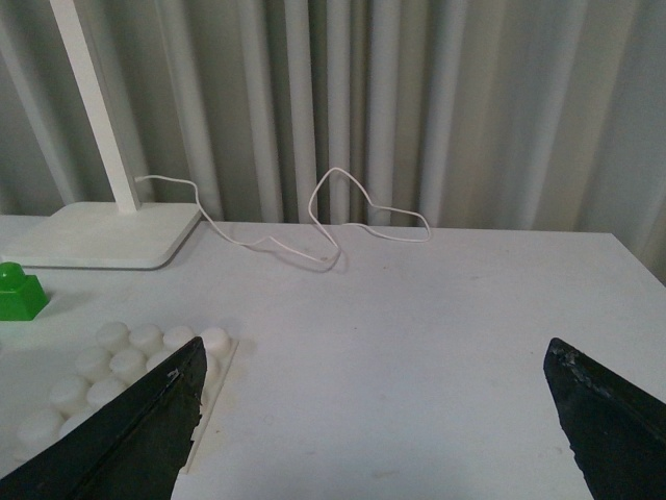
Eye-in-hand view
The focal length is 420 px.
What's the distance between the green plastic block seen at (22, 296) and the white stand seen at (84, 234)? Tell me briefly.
Looks like 150 mm.
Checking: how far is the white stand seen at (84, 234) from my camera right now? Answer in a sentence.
The camera is 544 mm from the white stand seen at (84, 234).
